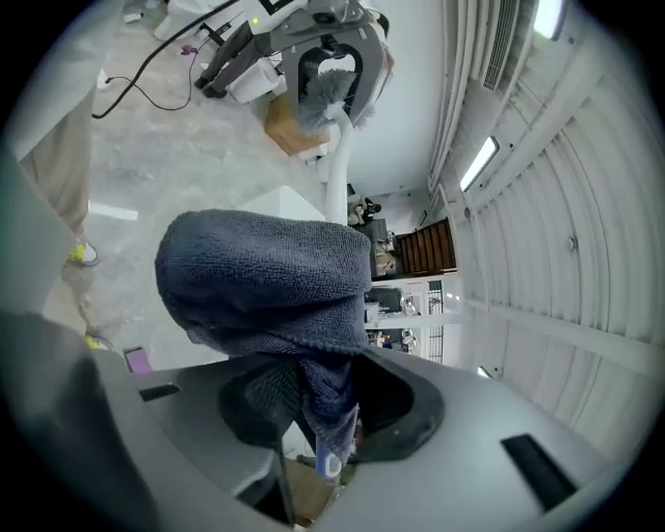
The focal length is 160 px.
Prompt: What's the range from the camera to the point at [423, 145]?
Response: 2.46 m

Prompt: The point at [457, 241] is it farther from camera than the point at [311, 214]? Return a boolean.
Response: true

Prompt: what depth is the point at [390, 306] at
Response: 3.29 m

Prompt: Measure the point at [384, 264] to the point at [457, 241], straight line.
Response: 1.60 m

Prompt: How far does the point at [434, 295] lie from the point of view of this shot?
Response: 3.72 m

